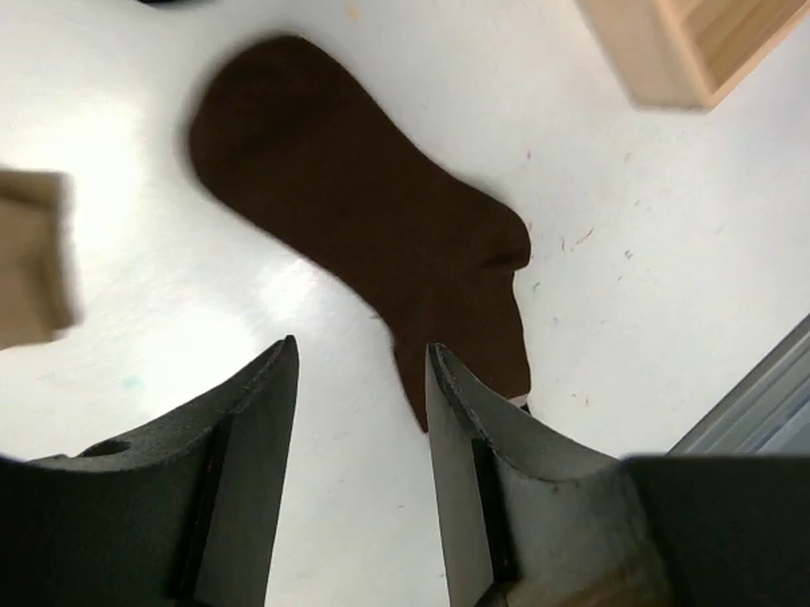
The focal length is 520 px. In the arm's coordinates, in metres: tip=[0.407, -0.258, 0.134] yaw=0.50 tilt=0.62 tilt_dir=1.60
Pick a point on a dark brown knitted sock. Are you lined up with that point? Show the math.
Dark brown knitted sock: pixel (295, 147)
Where the gripper would land if it went straight down: (294, 245)
Error right in the picture ≈ 0.001 m
Error up in the picture ≈ 0.048 m
Picture right, in the arm's axes = (cos(yaw), sin(yaw)) = (cos(0.50), sin(0.50)) = (0.878, 0.479)
Picture up, in the arm's axes = (-sin(yaw), cos(yaw)) = (-0.479, 0.878)
Move = error right · picture right + error up · picture up = 0.001 · (0.878, 0.479) + 0.048 · (-0.479, 0.878) = (-0.022, 0.043) m
New position = tip + move = (0.407, -0.258) + (-0.022, 0.043) = (0.385, -0.215) m
Distance to move = √((-0.022)² + 0.043²) = 0.048 m
Lined up (within 0.02 m)? 0.048 ≥ 0.02, so no
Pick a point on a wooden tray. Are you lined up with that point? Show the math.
Wooden tray: pixel (683, 32)
Where the gripper would land if it went straight down: (294, 245)
Error right in the picture ≈ 0.172 m
Error up in the picture ≈ 0.100 m
Picture right, in the arm's axes = (cos(yaw), sin(yaw)) = (cos(0.50), sin(0.50)) = (0.878, 0.479)
Picture up, in the arm's axes = (-sin(yaw), cos(yaw)) = (-0.479, 0.878)
Move = error right · picture right + error up · picture up = 0.172 · (0.878, 0.479) + 0.100 · (-0.479, 0.878) = (0.103, 0.170) m
New position = tip + move = (0.407, -0.258) + (0.103, 0.170) = (0.510, -0.088) m
Distance to move = √(0.103² + 0.170²) = 0.199 m
Lined up (within 0.02 m)? 0.199 ≥ 0.02, so no
